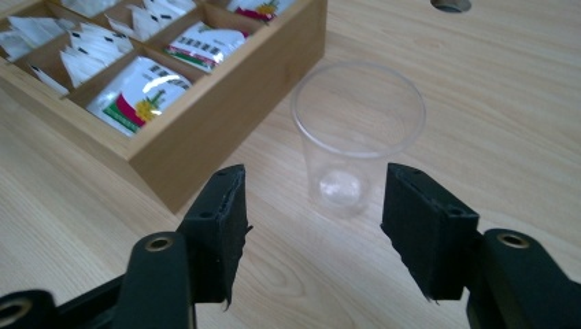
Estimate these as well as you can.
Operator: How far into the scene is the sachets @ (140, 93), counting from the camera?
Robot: 207 mm
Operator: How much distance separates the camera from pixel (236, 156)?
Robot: 255 mm
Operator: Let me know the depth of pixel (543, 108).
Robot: 274 mm
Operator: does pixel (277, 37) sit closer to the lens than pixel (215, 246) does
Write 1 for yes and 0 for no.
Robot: 0
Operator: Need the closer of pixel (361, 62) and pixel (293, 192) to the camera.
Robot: pixel (361, 62)
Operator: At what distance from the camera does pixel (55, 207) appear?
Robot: 236 mm
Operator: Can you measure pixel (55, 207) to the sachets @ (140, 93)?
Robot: 121 mm
